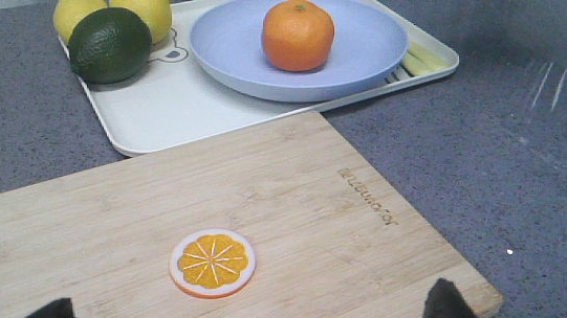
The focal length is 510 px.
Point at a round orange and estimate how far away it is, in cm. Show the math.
Position in the image: (298, 31)
Endpoints: (262, 35), (333, 35)
Span in pixels = 333 - 262 = 71 px
Physical span: about 6.9 cm
Distance = focal length * physical span / span in pixels = 510 * 6.9 / 71 = 49.6 cm
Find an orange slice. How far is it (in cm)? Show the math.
Position in the image: (211, 264)
Endpoints: (170, 263), (255, 263)
Span in pixels = 255 - 170 = 85 px
Physical span: about 5.6 cm
Distance = focal length * physical span / span in pixels = 510 * 5.6 / 85 = 33.6 cm
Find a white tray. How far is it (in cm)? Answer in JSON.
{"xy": [174, 105], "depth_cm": 49.7}
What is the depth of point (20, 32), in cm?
59.7
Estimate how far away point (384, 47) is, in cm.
54.7
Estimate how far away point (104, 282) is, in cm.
33.0
